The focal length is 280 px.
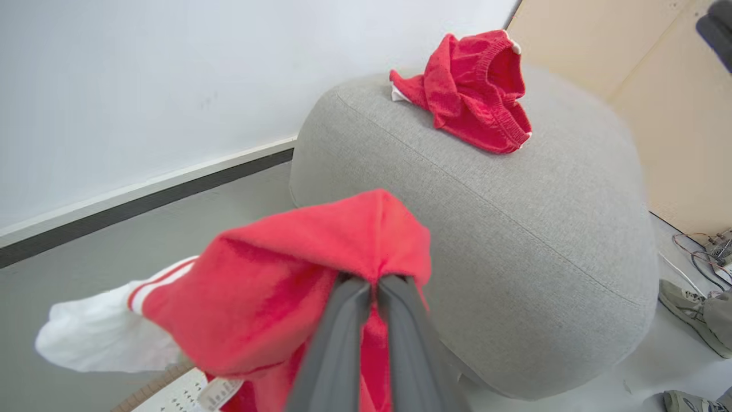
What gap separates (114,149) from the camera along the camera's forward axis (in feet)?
1.443

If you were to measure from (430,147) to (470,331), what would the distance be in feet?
0.850

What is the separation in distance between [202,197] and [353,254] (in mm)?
645

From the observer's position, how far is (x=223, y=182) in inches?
25.80

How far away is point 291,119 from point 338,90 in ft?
1.055

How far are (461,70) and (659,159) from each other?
139.5cm

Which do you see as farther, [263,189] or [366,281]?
[263,189]

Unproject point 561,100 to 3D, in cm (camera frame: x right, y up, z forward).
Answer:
(41.4, 25.1, 57.3)

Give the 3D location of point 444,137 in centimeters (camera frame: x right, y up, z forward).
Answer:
(10.7, 11.1, 37.5)

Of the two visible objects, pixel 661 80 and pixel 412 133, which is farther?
pixel 661 80

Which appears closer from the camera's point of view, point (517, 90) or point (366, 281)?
point (366, 281)

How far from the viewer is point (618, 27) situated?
3.305ft

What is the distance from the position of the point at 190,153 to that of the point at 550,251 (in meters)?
0.634

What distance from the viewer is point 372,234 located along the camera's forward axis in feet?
0.300

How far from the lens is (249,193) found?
0.665 m

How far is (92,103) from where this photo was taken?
379 mm

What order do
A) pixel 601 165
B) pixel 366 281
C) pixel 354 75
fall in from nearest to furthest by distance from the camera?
pixel 366 281 < pixel 601 165 < pixel 354 75

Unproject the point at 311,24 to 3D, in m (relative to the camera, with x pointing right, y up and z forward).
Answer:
(-0.112, 0.407, 0.571)

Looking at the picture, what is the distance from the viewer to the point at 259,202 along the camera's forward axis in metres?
0.657

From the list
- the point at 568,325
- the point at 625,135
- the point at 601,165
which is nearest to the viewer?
the point at 568,325

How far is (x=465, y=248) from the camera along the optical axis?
346 millimetres

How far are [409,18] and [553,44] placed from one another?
806 millimetres

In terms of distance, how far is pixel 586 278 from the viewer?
0.304 m
